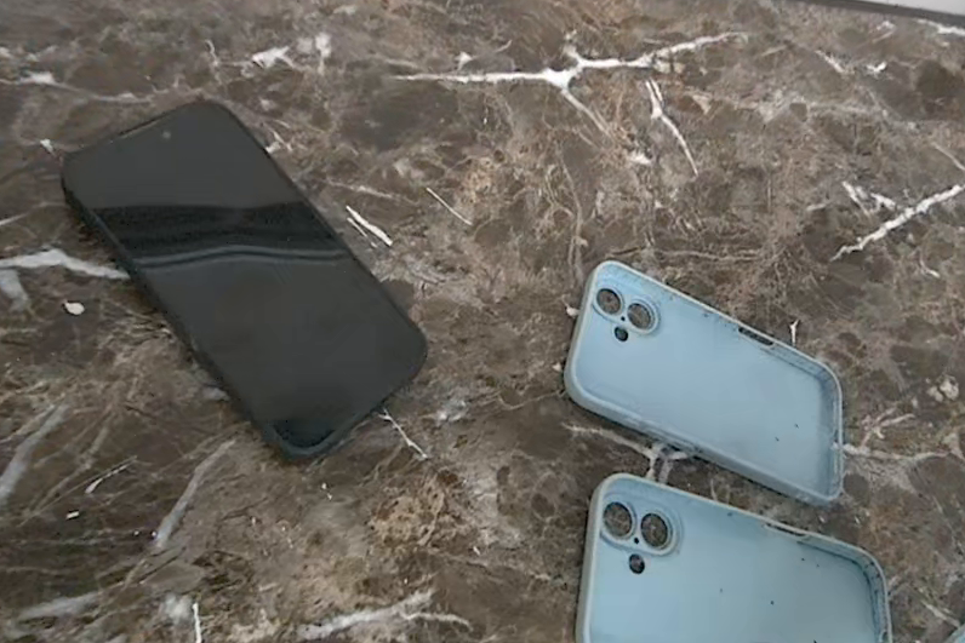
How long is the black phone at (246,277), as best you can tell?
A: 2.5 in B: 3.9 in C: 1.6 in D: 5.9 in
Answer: D
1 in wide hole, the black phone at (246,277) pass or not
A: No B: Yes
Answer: A
